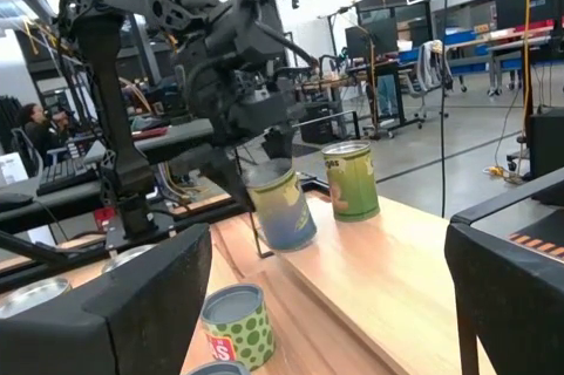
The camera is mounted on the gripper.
(1) How far do the fingertips need to slide left or right to match up with the green-labelled can?
A. left by 6 centimetres
B. right by 6 centimetres
Solution: B
(2) Along the gripper's pointing direction, how far is the fingertip plane from the green-labelled can?
A. 37 centimetres
B. 57 centimetres
Solution: A
